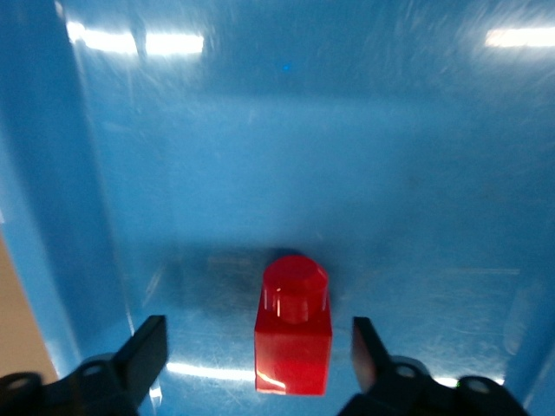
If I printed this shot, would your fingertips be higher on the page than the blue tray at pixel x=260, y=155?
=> No.
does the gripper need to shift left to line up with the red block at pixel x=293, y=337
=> No.
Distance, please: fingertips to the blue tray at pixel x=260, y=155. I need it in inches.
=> 4
